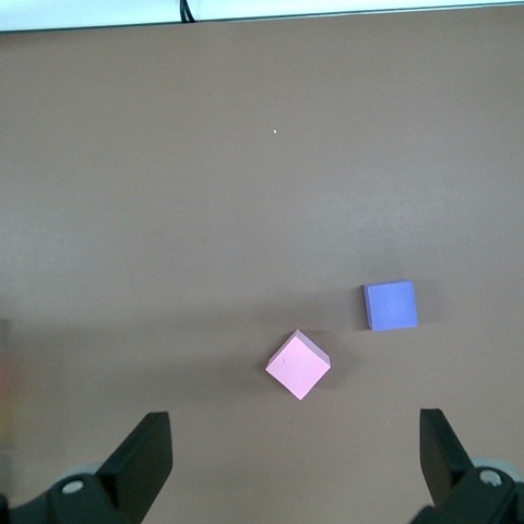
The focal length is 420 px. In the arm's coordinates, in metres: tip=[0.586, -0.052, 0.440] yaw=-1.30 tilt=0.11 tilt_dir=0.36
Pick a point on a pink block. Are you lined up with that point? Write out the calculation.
Pink block: at (298, 364)
Spot straight below the gripper: (316, 304)
Offset right in the picture: about -0.023 m
Offset up in the picture: about -0.071 m
Picture right, in the arm's axes = (cos(yaw), sin(yaw)) = (cos(-1.30), sin(-1.30)) = (0.267, -0.964)
Picture up, in the arm's axes = (-sin(yaw), cos(yaw)) = (0.964, 0.267)
Move = offset right * picture right + offset up * picture up = -0.023 * (0.267, -0.964) + (-0.071) * (0.964, 0.267) = (-0.075, 0.003) m
New position = tip + move = (0.586, -0.052) + (-0.075, 0.003) = (0.511, -0.049) m
Distance to move = sqrt((-0.075)^2 + 0.003^2) = 0.075 m
Lined up (within 0.02 m)? 0.075 >= 0.02, so no
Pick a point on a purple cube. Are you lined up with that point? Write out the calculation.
Purple cube: at (392, 306)
Spot straight below the gripper: (316, 304)
Offset right in the picture: about 0.099 m
Offset up in the picture: about 0.003 m
Picture right, in the arm's axes = (cos(yaw), sin(yaw)) = (cos(-1.30), sin(-1.30)) = (0.267, -0.964)
Picture up, in the arm's axes = (-sin(yaw), cos(yaw)) = (0.964, 0.267)
Move = offset right * picture right + offset up * picture up = 0.099 * (0.267, -0.964) + 0.003 * (0.964, 0.267) = (0.029, -0.095) m
New position = tip + move = (0.586, -0.052) + (0.029, -0.095) = (0.615, -0.147) m
Distance to move = sqrt(0.029^2 + (-0.095)^2) = 0.099 m
Lined up (within 0.02 m)? 0.099 >= 0.02, so no
